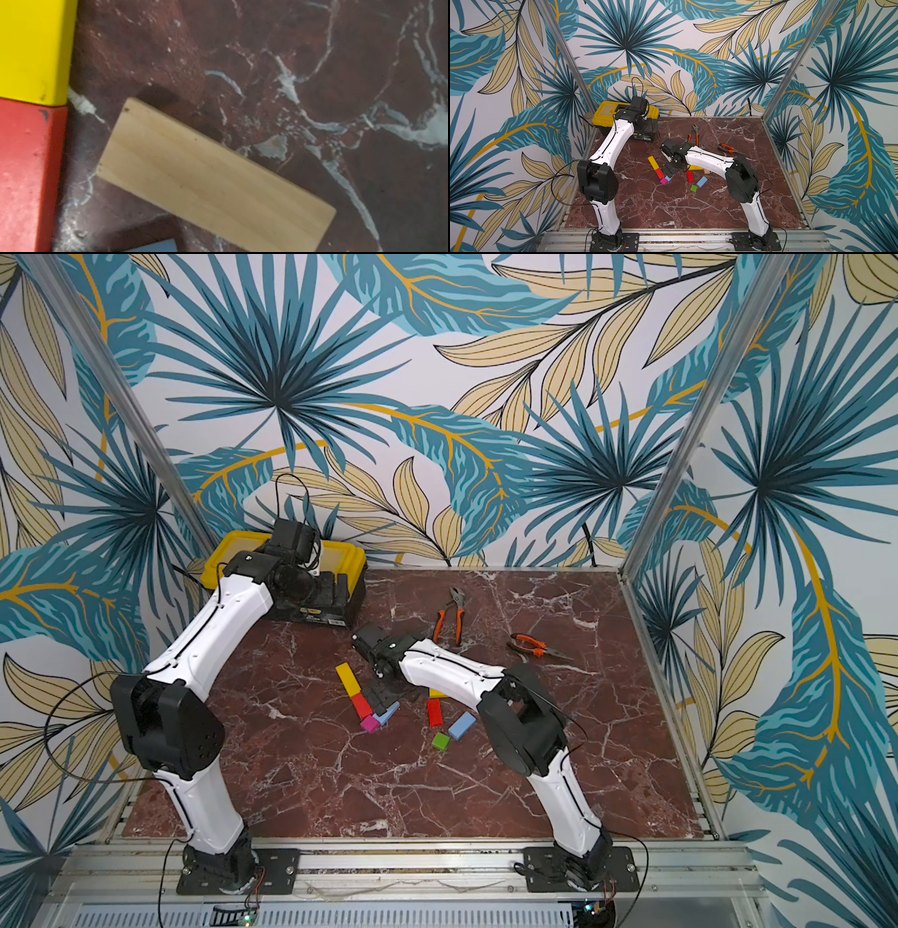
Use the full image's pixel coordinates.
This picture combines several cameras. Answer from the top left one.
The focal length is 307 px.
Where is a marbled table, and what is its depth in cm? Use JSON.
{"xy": [427, 16], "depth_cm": 12.6}
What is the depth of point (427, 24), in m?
0.126
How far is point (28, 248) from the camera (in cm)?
11.2
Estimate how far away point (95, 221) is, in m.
0.128
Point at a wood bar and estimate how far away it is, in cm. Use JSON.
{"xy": [213, 185], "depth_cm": 11.5}
